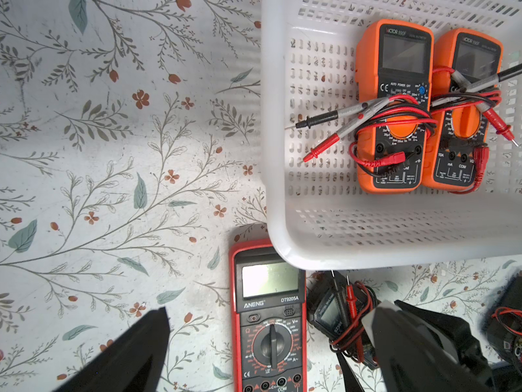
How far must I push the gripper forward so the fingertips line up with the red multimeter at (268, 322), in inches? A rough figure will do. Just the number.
4

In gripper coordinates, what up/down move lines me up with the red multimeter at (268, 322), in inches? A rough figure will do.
down: 5

